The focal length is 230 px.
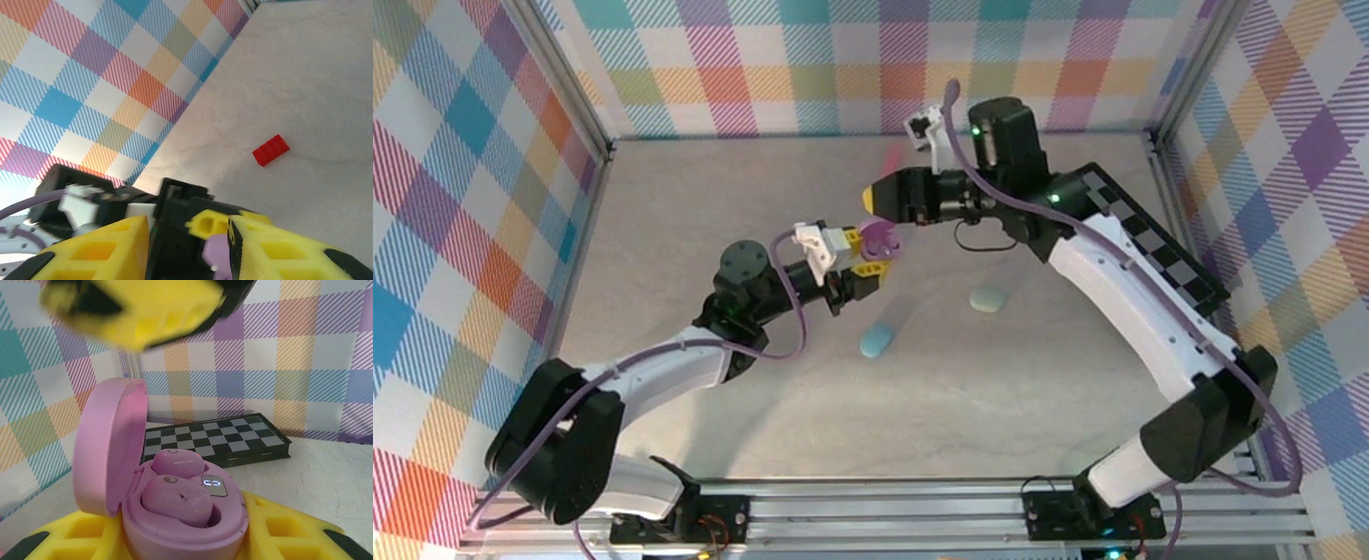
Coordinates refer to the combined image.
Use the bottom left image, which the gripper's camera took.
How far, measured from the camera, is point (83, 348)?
630 millimetres

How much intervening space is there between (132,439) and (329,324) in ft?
2.094

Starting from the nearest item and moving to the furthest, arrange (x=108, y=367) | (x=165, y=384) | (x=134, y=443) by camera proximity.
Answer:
(x=134, y=443) → (x=108, y=367) → (x=165, y=384)

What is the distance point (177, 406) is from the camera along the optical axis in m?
0.827

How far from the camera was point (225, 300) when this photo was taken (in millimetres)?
96

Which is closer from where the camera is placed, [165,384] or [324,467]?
[324,467]

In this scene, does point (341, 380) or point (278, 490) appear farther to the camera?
point (341, 380)

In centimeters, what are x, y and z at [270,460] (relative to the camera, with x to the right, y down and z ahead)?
(20.2, 9.3, 53.1)

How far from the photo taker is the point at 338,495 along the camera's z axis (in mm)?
414

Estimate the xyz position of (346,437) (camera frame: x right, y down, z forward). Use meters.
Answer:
(0.456, 0.048, 0.632)

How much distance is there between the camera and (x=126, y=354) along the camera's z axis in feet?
2.570

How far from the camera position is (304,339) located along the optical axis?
0.582 metres

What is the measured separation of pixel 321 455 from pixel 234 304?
53.7 cm

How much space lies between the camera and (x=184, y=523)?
6.0 cm

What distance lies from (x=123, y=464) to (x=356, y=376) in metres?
0.678

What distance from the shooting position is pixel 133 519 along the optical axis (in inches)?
2.37

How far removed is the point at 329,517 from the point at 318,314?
46.1cm

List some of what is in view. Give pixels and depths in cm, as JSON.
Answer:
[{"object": "pink charging case", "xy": [192, 530], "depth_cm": 5.6}]
